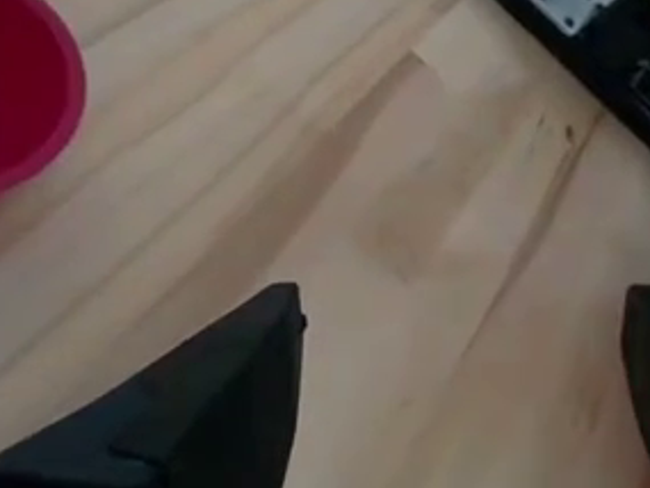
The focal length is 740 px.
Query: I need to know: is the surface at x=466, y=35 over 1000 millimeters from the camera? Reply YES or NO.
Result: NO.
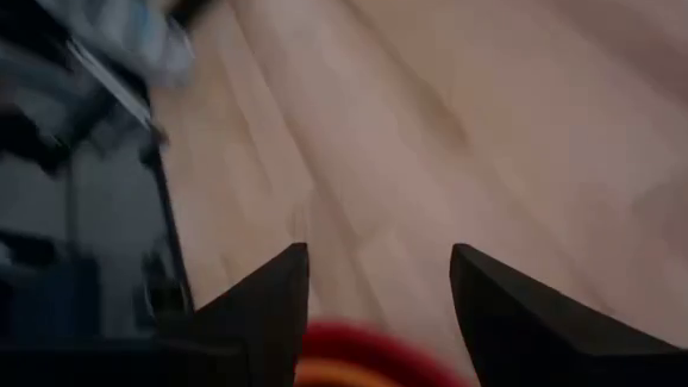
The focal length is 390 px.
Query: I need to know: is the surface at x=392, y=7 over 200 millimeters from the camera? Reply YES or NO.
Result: YES.
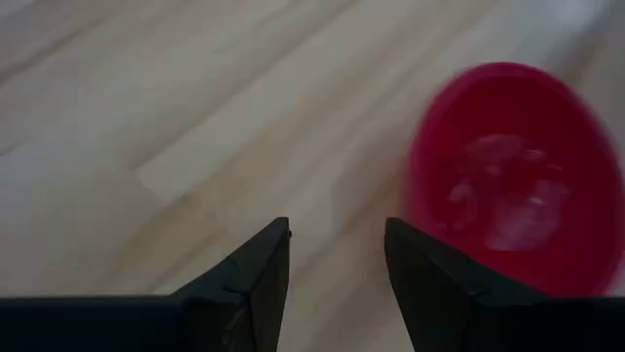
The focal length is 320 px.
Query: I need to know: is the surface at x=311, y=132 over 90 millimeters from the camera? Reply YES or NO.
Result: YES.
